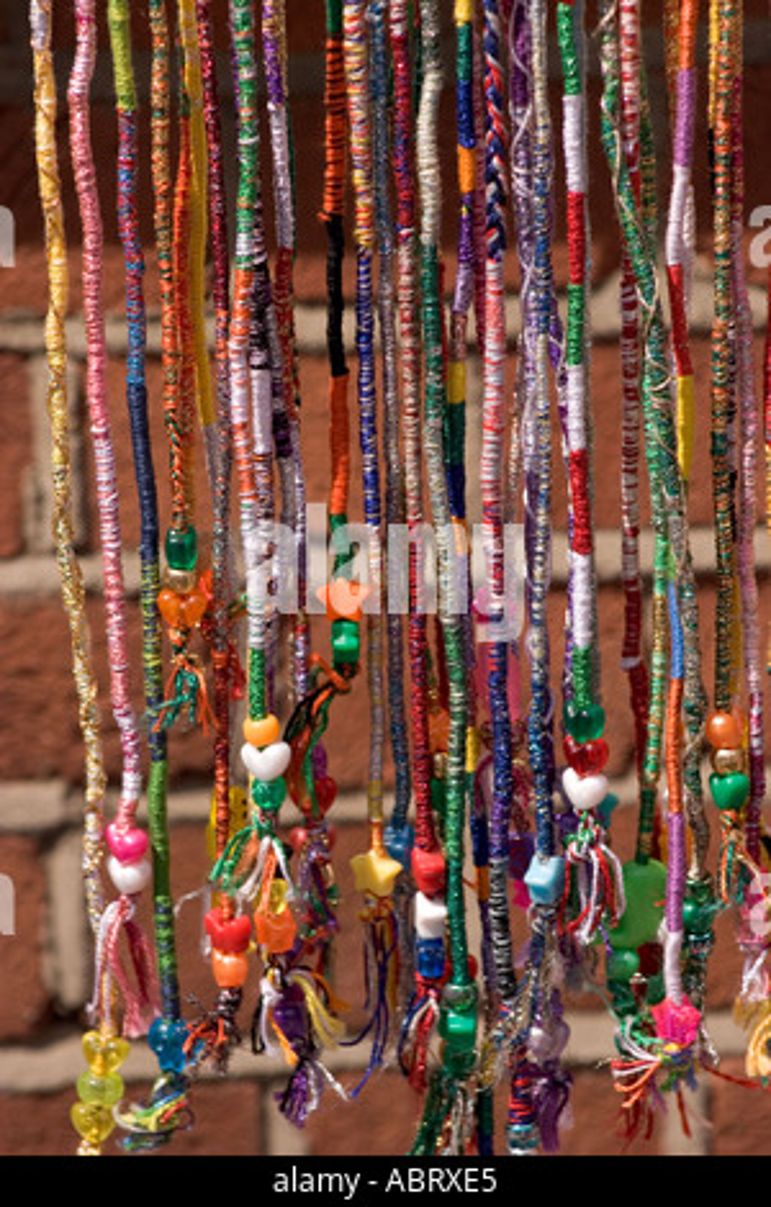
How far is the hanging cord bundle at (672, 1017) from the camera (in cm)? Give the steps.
Opposite edges: (636, 0), (650, 1106)
Physical size ≈ 28.7 cm
Apparent size = √((650 - 636)² + (1106 - 0)²) = 1106 px
Focal length ≈ 3990 px
Depth = focal length × physical size / apparent size = 3990 × 28.7 / 1106 = 103.5 cm
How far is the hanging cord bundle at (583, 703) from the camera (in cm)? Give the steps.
Opposite edges: (583, 0), (589, 948)
Physical size ≈ 24.6 cm
Apparent size = √((589 - 583)² + (948 - 0)²) = 948 px
Depth = focal length × physical size / apparent size = 3990 × 24.6 / 948 = 103.5 cm
